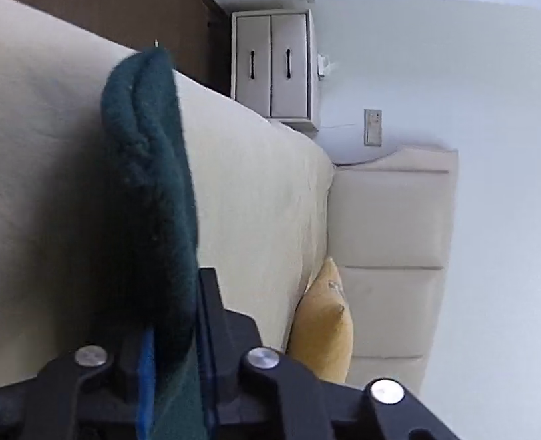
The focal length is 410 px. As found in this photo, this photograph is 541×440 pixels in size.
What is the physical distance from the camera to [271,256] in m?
0.445

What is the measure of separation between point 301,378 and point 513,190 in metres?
2.158

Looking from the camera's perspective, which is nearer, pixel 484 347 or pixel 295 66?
pixel 295 66

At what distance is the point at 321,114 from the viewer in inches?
76.28

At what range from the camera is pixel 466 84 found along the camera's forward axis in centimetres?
181.2

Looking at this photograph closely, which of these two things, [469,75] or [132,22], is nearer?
[132,22]

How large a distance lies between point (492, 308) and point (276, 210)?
1935 millimetres

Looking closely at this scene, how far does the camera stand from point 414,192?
1.810m

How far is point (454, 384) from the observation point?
1959 millimetres

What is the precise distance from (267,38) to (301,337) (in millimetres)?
1312

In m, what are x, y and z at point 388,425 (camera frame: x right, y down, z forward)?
(0.024, 0.038, 0.067)

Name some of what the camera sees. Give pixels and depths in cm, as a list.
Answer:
- sweater sleeve (154, 192): 9.5 cm

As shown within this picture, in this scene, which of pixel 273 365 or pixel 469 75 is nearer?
pixel 273 365

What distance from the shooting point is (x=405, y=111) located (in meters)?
1.880

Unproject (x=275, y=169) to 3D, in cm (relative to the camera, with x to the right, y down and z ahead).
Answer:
(0.6, -5.3, 43.2)

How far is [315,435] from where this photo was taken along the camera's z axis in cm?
6.4

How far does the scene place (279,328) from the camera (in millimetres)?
587

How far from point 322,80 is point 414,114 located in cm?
48.8
